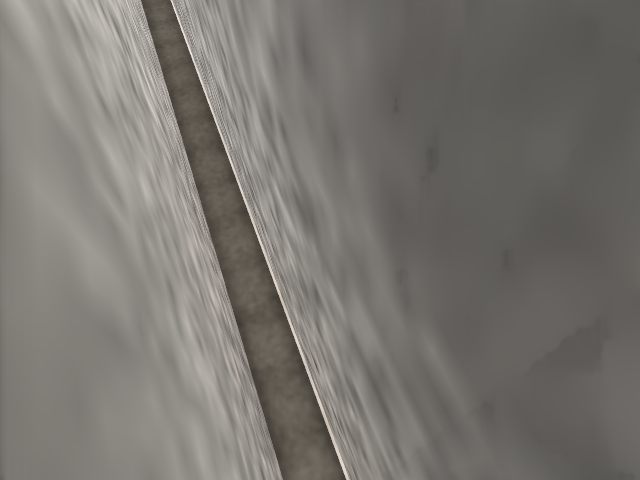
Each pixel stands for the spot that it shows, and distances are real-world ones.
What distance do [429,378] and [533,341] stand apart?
0.086m

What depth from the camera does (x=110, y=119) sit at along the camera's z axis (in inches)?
13.35

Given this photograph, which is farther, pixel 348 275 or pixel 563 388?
pixel 348 275

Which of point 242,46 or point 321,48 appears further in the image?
point 242,46

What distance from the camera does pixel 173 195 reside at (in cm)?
60.4

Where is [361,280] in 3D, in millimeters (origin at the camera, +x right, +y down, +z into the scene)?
(23, 22, 234)

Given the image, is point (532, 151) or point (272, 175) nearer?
point (532, 151)

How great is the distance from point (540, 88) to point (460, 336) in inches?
3.33

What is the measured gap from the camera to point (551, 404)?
100mm

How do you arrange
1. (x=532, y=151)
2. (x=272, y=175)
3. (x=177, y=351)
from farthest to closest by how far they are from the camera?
(x=272, y=175) → (x=177, y=351) → (x=532, y=151)

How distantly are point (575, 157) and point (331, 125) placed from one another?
0.136 metres

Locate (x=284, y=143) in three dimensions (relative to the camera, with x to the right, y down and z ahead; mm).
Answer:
(-27, -73, 325)

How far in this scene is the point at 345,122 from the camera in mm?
176

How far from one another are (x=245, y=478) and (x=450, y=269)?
37.7 cm

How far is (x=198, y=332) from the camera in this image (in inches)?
16.65

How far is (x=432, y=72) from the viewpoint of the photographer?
104mm

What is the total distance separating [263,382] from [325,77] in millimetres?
896

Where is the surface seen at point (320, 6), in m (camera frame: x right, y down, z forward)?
(0.000, -0.088, 0.161)

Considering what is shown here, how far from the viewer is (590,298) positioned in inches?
3.07

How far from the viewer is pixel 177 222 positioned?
0.548 m

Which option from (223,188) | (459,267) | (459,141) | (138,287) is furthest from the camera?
(223,188)

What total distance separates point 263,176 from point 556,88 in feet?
1.598

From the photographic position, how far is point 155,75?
111.2 cm
